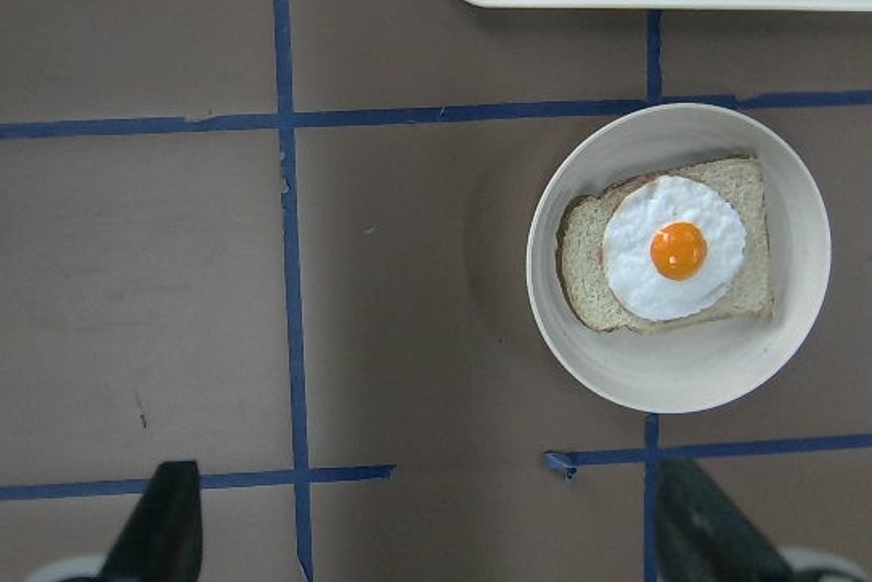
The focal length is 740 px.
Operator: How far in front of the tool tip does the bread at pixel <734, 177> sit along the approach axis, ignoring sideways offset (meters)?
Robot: 0.324 meters.
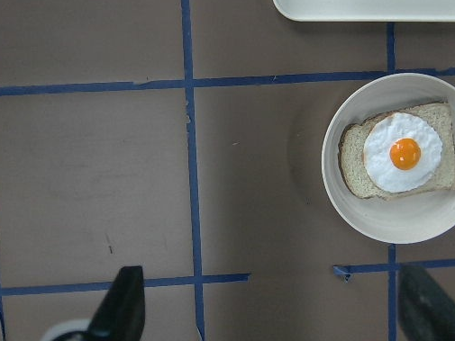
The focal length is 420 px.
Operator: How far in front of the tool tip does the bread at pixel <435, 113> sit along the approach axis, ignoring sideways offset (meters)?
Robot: 0.332 meters.
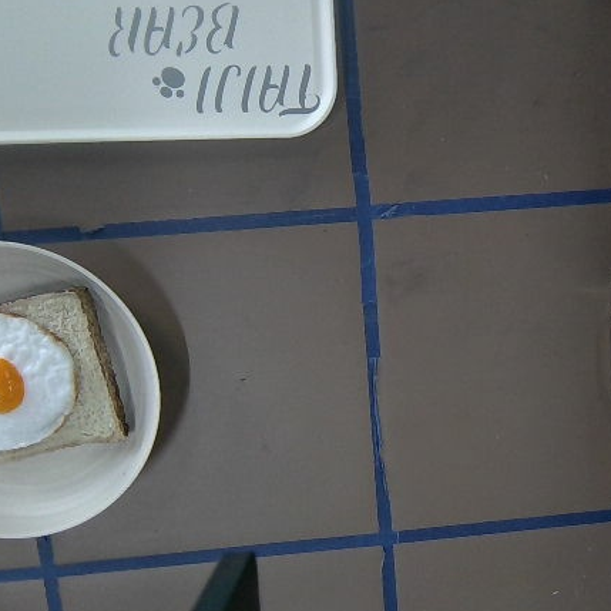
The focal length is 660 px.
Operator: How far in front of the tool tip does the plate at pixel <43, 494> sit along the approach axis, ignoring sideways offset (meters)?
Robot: 0.289 meters.
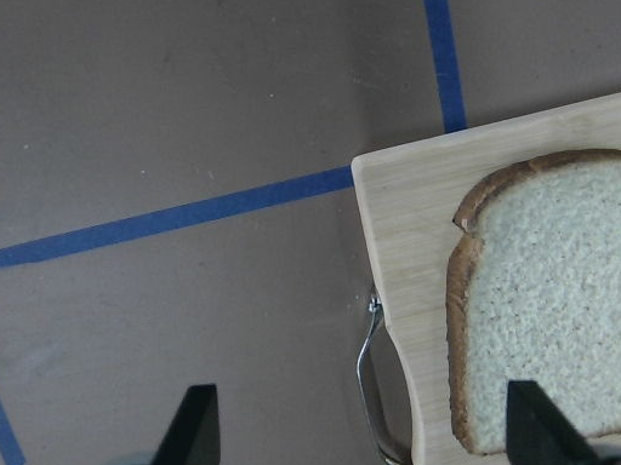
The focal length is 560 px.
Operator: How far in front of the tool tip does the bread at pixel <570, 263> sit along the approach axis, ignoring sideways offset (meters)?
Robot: 0.081 meters.
